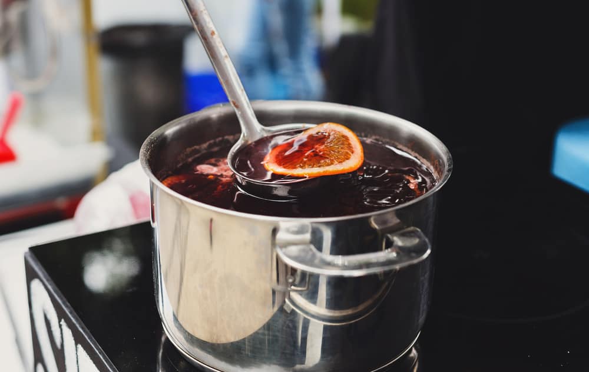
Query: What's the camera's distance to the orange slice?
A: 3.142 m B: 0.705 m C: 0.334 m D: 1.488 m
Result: B
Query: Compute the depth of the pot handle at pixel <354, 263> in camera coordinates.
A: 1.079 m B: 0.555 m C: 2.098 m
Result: B
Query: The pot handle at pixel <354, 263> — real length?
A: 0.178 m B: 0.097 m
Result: B
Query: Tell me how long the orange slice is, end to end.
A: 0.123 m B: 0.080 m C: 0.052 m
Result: B
